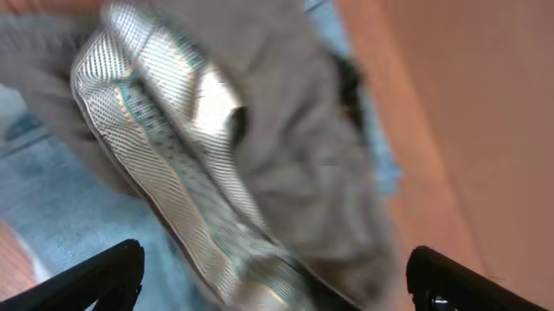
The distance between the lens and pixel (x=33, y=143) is 0.19 m.
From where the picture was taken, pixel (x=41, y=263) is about 0.19 m away.
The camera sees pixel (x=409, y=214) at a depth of 0.45 m.
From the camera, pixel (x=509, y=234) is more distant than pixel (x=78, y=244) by 0.31 m.
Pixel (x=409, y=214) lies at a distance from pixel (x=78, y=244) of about 0.43 m.
